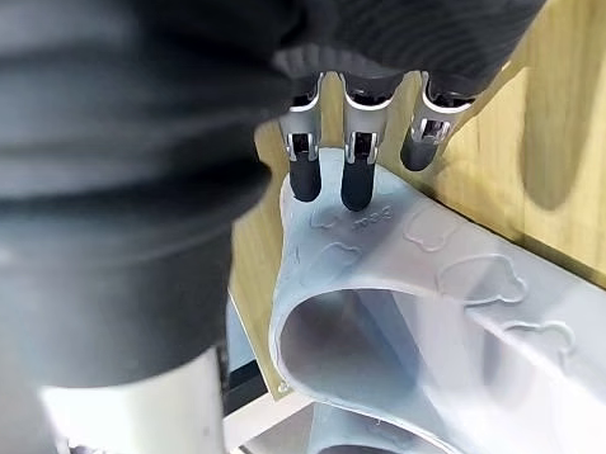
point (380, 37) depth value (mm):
60
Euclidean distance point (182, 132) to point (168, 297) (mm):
23
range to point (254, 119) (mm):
54
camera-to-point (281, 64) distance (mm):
54
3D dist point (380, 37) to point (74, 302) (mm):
58
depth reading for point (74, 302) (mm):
50
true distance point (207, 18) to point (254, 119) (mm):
15
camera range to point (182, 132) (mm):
46
